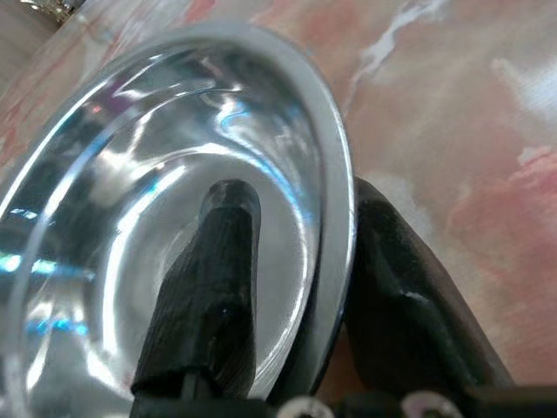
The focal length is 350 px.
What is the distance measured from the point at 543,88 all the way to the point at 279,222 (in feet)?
0.30

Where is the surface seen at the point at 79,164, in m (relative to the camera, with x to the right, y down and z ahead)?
(-0.087, -0.019, 0.155)

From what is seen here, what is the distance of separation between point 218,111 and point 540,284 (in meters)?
0.12

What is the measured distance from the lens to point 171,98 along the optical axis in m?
0.14

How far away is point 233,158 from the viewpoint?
14.4 centimetres

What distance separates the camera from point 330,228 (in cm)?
6.9

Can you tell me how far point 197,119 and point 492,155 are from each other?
106 millimetres

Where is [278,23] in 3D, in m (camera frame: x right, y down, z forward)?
(0.001, -0.113, 0.215)

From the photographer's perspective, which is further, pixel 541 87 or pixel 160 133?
pixel 160 133

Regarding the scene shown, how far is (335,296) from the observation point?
0.06 m

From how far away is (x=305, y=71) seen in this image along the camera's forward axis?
92mm

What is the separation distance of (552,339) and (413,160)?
0.06 m

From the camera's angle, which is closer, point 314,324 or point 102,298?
point 314,324

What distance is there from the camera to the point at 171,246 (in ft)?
0.50

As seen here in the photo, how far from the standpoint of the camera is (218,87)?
0.13m

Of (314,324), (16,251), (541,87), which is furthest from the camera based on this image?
(16,251)

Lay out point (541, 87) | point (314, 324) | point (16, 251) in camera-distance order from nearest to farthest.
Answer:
point (314, 324) < point (541, 87) < point (16, 251)

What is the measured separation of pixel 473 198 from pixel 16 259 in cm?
16.9

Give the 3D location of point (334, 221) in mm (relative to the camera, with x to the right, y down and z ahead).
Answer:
(11, 3, 70)

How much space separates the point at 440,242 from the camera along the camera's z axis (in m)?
0.10

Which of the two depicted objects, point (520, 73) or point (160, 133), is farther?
point (160, 133)

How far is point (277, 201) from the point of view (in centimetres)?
12.8

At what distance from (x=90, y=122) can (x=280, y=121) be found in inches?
3.38
